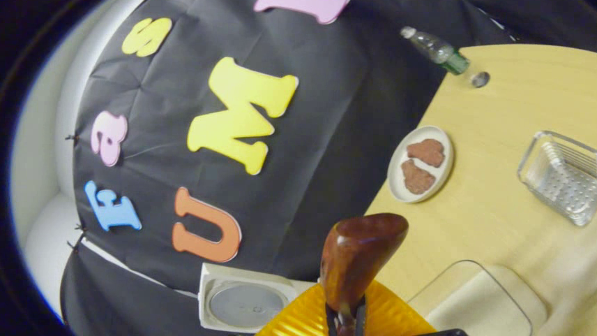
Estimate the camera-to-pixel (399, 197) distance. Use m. 0.502m
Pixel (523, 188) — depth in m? 0.208m
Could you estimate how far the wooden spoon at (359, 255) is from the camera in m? 0.078m
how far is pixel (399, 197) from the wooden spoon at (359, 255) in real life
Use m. 0.481m
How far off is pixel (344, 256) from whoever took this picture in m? 0.080m
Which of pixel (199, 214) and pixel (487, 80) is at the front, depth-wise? Pixel (487, 80)
